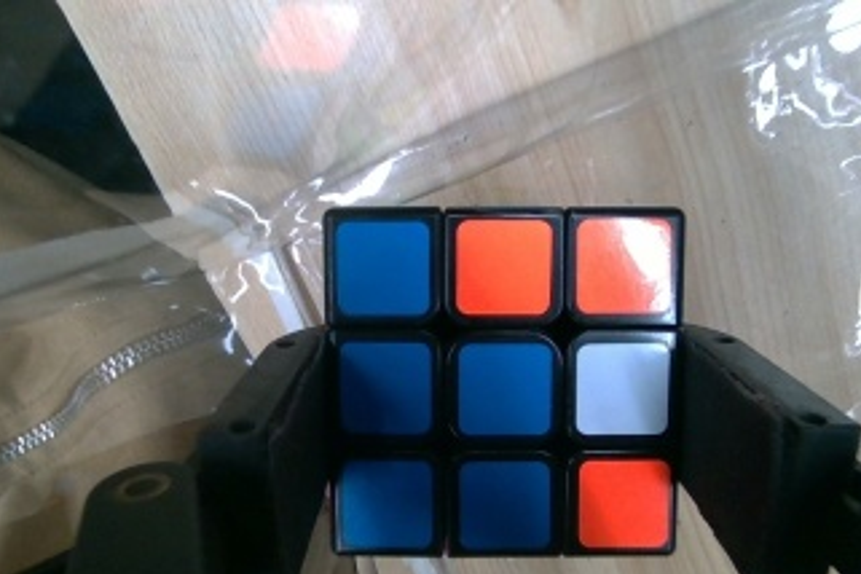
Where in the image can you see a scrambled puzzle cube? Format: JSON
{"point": [502, 384]}
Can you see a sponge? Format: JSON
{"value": false}
